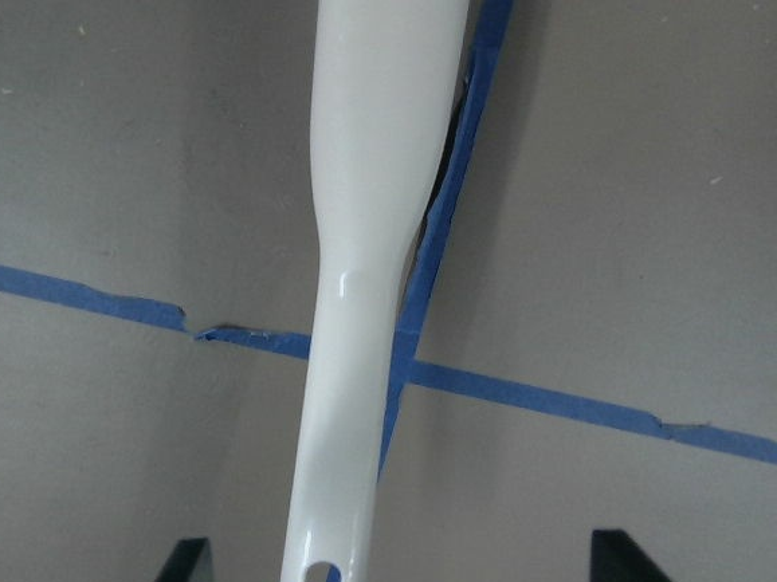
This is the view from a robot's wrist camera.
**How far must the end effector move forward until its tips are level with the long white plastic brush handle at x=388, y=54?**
1.1 cm.

